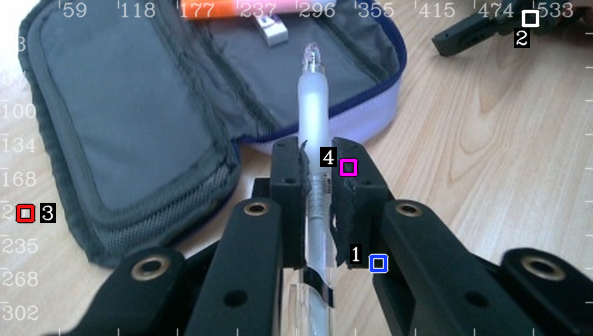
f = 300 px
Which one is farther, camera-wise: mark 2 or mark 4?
mark 2
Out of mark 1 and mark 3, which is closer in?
mark 1
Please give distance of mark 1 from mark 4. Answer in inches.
1.1
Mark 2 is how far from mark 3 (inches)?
13.6
